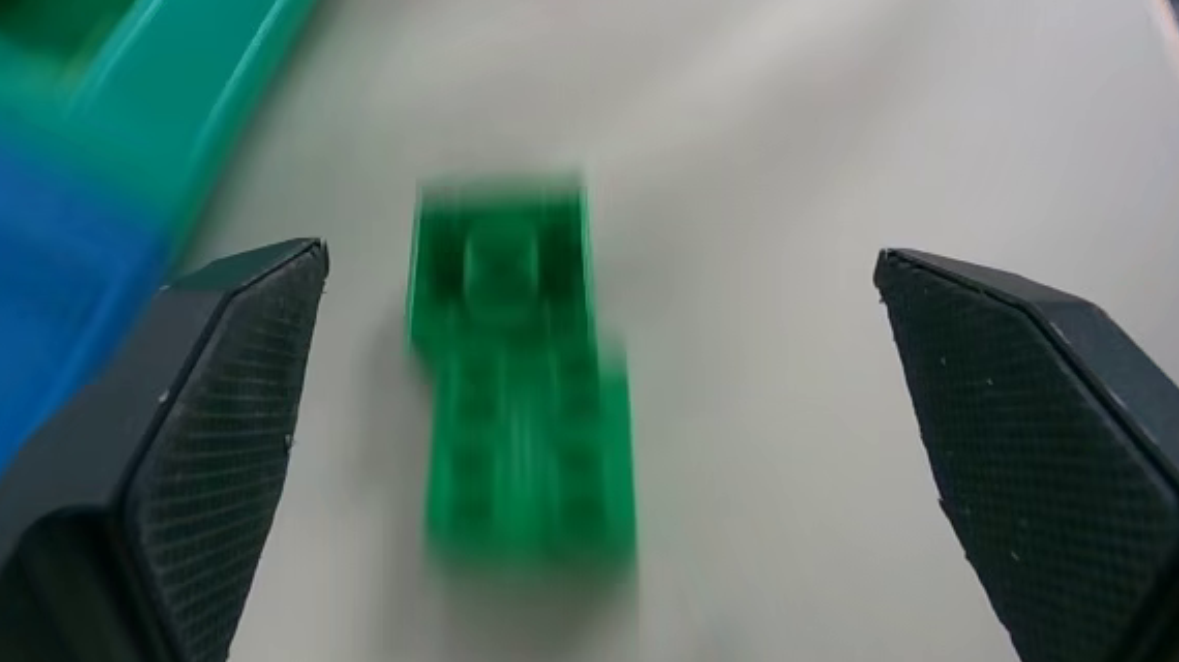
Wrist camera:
[INFO] block position in the image: (x=518, y=385)
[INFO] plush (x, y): Not found.
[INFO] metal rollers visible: No.
